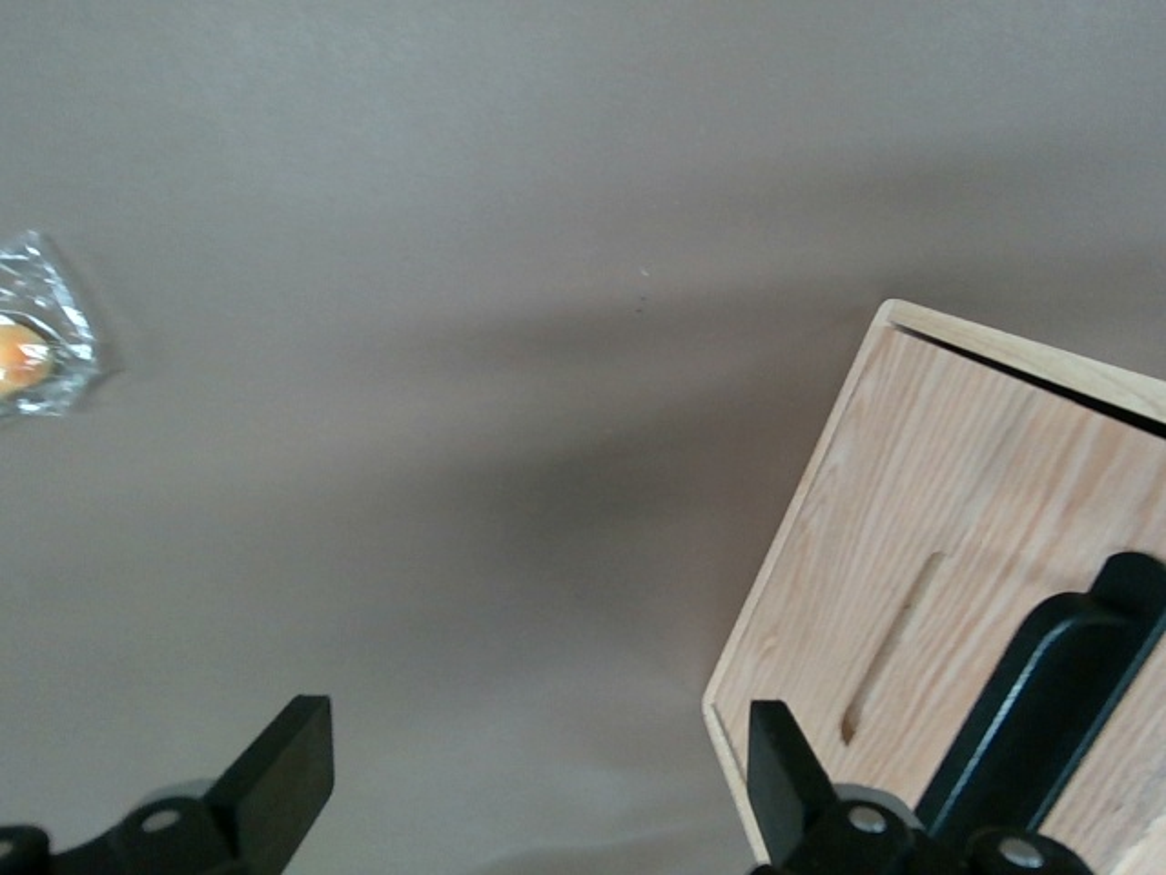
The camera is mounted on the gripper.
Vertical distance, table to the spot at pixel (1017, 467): 169 mm.
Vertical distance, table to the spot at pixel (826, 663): 112 mm.
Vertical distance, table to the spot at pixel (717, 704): 26 mm.
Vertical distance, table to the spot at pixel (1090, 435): 195 mm.
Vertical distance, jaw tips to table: 293 mm.
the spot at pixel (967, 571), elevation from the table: 173 mm.
